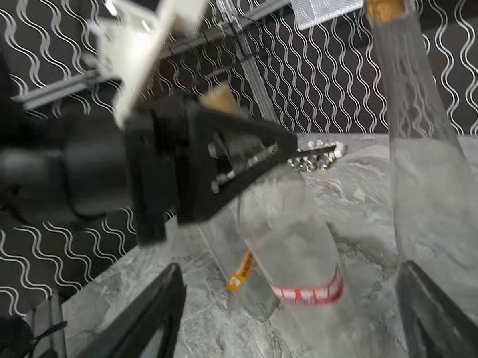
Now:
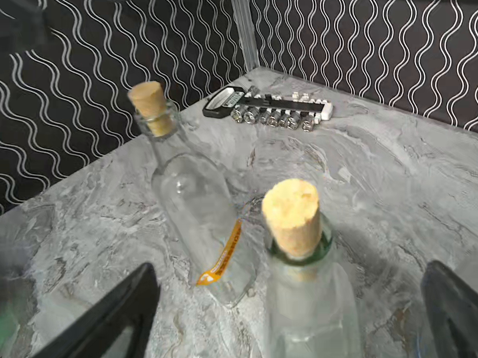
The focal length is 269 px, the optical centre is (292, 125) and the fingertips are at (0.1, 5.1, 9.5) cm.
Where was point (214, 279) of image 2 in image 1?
[241, 282]
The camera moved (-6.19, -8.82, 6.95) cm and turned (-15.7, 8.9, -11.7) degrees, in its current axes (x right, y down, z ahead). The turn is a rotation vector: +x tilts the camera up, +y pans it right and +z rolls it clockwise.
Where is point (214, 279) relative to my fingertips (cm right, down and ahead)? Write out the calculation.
In image 1: (241, 282)
Lens distortion: small
Corrected for the turn = (241, 282) rotated by (15.7, -8.9, 11.7) degrees = (182, 184)
Parallax in y = 184 − 279 = -95 px
Pixels from centre = 184 − 125 = 59 px
Depth = (focal length × move down − pixels from centre × move ahead) ÷ parallax = (269 × (-8.82) − 59 × 6.95) ÷ (-95) = (-2372.58 − 410.05) ÷ (-95) = -2782.63 ÷ (-95) = 29.3 cm
Right of the camera ≈ -8.5 cm
Down from the camera ≈ 15.6 cm
Offset = (right, down, depth) − fingertips = (-8.5, 15.6, 29.3) − (0.1, 5.1, 9.5) = (-8.6, 10.5, 19.8) cm
Would the fingertips close on that exact spot? no
